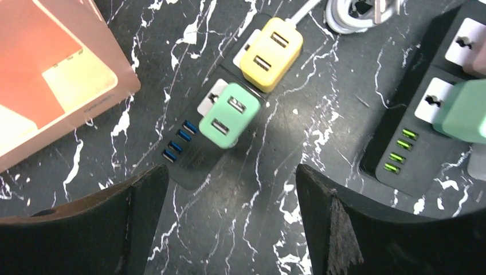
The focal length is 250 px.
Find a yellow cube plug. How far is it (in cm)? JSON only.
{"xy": [272, 54], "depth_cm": 15.6}
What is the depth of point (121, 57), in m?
0.227
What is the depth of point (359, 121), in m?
0.233
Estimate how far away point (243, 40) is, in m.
0.202
